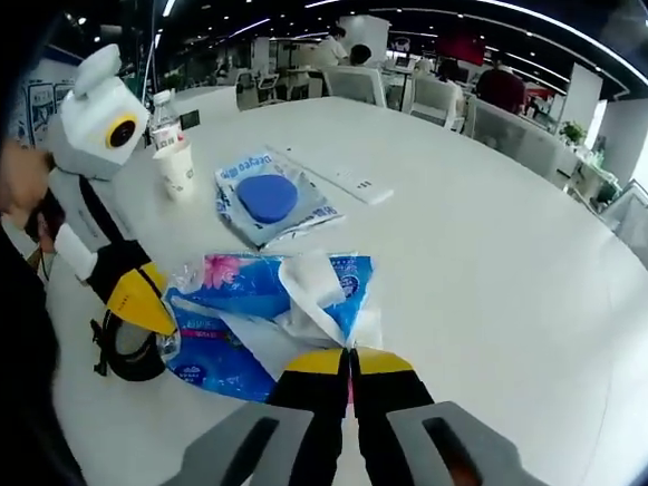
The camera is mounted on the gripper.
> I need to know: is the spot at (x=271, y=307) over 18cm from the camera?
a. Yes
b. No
b
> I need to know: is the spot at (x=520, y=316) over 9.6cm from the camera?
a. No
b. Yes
b
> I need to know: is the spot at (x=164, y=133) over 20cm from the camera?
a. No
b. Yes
b
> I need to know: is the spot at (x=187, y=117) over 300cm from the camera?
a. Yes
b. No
b
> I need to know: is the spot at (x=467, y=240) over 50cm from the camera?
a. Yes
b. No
b
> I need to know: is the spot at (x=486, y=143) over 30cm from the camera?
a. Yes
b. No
a
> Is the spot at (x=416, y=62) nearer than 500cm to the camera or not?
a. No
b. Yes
b
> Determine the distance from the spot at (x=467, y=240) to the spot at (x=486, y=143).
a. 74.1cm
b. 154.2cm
a
